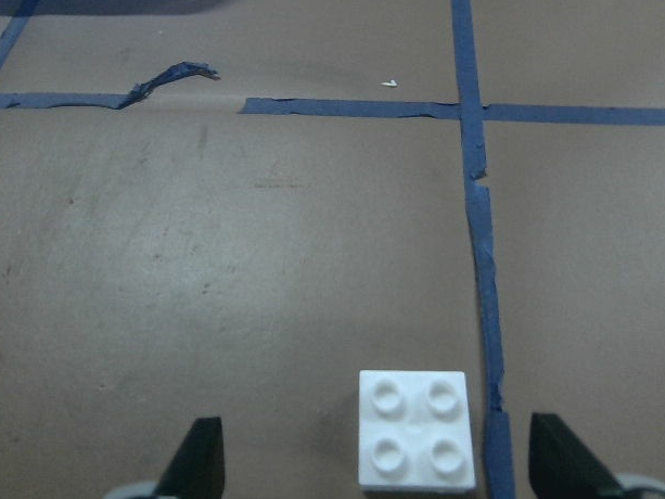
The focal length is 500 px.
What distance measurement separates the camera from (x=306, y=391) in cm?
17.3

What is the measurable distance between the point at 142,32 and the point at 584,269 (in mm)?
244

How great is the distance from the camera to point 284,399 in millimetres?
172

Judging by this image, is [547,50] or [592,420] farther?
[547,50]

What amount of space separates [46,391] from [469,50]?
23.5cm

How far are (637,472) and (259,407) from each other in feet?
0.400

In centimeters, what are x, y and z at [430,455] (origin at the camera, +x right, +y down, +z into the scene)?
(2.7, 5.7, 13.9)

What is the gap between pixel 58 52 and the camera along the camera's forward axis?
262mm

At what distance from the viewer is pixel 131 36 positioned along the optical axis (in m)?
0.266

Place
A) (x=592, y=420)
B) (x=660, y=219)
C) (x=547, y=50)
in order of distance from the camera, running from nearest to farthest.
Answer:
(x=592, y=420)
(x=660, y=219)
(x=547, y=50)

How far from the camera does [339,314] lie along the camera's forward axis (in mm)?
186

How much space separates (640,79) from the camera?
235mm

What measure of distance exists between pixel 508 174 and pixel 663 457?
0.116 m

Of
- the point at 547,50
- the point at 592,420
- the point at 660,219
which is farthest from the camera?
the point at 547,50

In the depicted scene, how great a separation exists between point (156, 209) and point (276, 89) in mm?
82

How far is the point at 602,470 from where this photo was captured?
113 mm

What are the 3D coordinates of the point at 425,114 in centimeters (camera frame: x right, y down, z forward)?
(4.3, -6.2, 23.0)

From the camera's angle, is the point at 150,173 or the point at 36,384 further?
the point at 150,173

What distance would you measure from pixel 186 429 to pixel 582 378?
135 mm

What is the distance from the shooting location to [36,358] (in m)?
0.183

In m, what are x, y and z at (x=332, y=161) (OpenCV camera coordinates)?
(0.000, -0.039, 0.220)

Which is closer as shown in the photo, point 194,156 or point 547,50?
point 194,156

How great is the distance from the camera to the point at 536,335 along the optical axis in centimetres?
17.9
